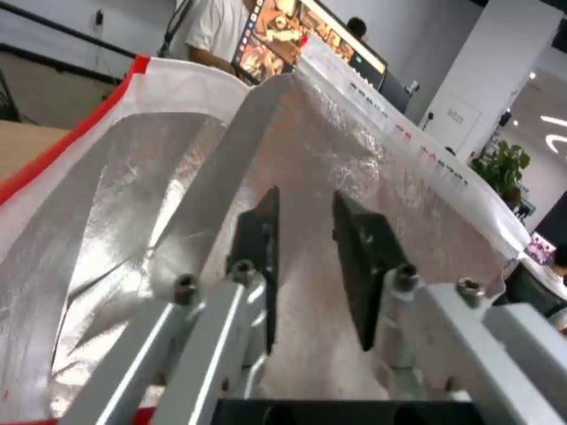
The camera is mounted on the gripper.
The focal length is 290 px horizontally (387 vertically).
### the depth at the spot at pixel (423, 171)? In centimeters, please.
27.0

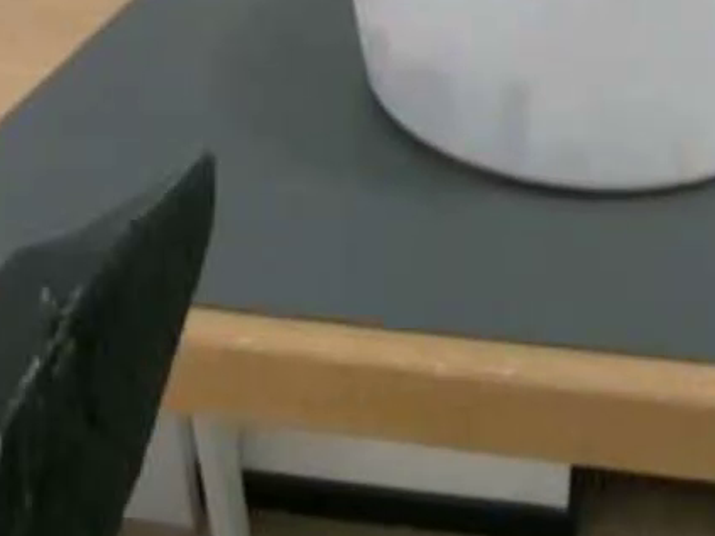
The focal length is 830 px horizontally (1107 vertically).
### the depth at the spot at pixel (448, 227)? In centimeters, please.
28.9

